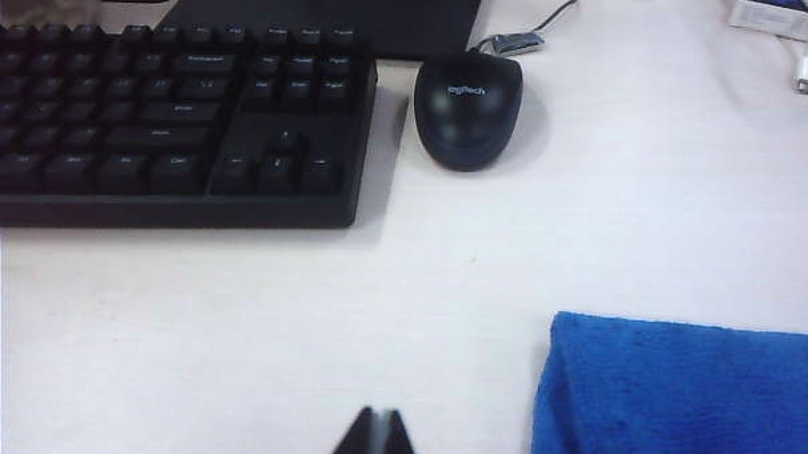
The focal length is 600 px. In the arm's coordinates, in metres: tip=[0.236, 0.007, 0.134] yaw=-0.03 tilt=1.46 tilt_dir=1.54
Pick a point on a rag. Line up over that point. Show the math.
Rag: at (695, 406)
Going straight down, the gripper lands: below the image
Gap right in the image ≈ 0.092 m
Gap up in the image ≈ 0.067 m
Image right, in the arm's axes = (cos(yaw), sin(yaw)) = (cos(-0.03), sin(-0.03)) = (1.000, -0.030)
Image up, in the arm's axes = (-sin(yaw), cos(yaw)) = (0.030, 1.000)
Move = gap right × image right + gap up × image up = 0.092 × (1.000, -0.030) + 0.067 × (0.030, 1.000) = (0.094, 0.064) m
Target = tip + move = (0.236, 0.007) + (0.094, 0.064) = (0.330, 0.071) m
Length of the move = √(0.094² + 0.064²) = 0.114 m
Lined up before moving (within 0.02 m)? 0.114 ≥ 0.02, so no
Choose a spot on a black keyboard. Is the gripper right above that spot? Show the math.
Black keyboard: at (174, 126)
Going straight down, the gripper lands: below the image
Gap right in the image ≈ -0.126 m
Gap up in the image ≈ 0.203 m
Image right, in the arm's axes = (cos(yaw), sin(yaw)) = (cos(-0.03), sin(-0.03)) = (1.000, -0.030)
Image up, in the arm's axes = (-sin(yaw), cos(yaw)) = (0.030, 1.000)
Move = gap right × image right + gap up × image up = -0.126 × (1.000, -0.030) + 0.203 × (0.030, 1.000) = (-0.120, 0.207) m
Target = tip + move = (0.236, 0.007) + (-0.120, 0.207) = (0.116, 0.214) m
Length of the move = √((-0.120)² + 0.207²) = 0.239 m
Lined up (within 0.02 m)? 0.239 ≥ 0.02, so no
